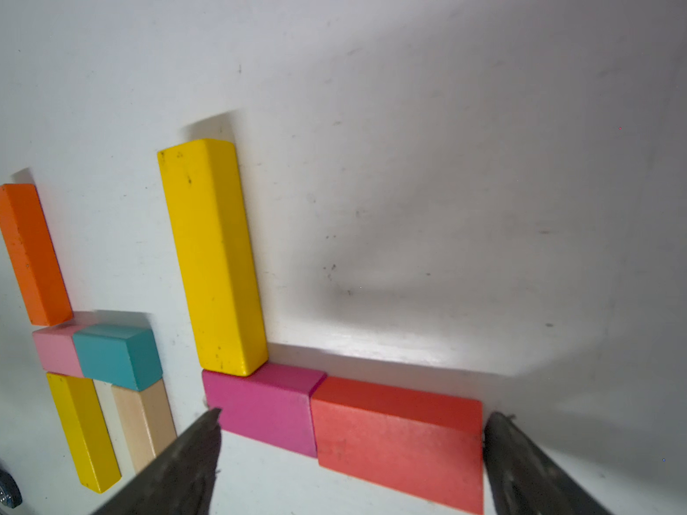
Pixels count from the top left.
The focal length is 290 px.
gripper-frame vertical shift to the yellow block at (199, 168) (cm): up: 6.8
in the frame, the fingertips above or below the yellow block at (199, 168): below
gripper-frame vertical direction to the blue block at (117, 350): down
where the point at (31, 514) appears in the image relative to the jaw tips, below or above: below
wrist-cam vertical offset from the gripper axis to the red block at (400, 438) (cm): down: 0.9
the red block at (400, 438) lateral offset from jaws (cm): right: 1.5
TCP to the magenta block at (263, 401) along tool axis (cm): 2.4
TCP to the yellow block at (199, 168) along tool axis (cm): 4.9
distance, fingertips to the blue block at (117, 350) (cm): 14.7
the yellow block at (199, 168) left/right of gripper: left
